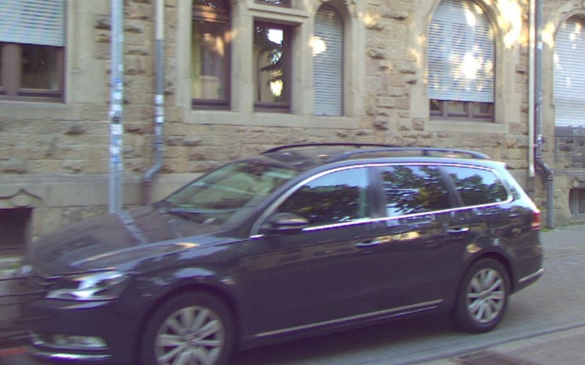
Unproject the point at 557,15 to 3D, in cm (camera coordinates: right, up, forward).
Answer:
(498, 302, 1206)

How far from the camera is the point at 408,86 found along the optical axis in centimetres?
1009

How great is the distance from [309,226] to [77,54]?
13.6ft

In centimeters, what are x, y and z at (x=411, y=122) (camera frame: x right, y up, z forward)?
(187, 92, 1015)

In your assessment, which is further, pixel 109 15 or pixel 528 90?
pixel 528 90

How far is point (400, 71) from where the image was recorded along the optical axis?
10007 mm

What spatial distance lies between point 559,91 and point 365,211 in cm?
907

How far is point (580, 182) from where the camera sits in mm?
13009

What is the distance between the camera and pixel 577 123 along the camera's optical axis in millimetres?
12551

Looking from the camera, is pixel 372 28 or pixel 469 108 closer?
pixel 372 28

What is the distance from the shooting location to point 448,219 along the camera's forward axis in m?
5.24

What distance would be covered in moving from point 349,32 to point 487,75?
324 centimetres

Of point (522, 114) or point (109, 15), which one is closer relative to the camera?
point (109, 15)

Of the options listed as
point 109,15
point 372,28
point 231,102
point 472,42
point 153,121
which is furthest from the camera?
point 472,42

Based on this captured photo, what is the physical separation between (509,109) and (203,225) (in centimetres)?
848

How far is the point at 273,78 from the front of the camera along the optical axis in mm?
11403

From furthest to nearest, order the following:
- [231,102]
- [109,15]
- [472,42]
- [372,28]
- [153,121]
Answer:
[472,42] > [372,28] > [231,102] > [153,121] > [109,15]

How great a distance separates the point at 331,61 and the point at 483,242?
16.0ft

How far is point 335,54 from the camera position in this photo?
962 cm

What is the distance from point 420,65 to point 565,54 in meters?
4.08

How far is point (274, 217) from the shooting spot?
4.28 meters

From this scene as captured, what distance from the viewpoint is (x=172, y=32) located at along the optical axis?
7.89 m

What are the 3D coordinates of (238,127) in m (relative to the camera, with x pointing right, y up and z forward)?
(-0.72, 0.70, 8.48)
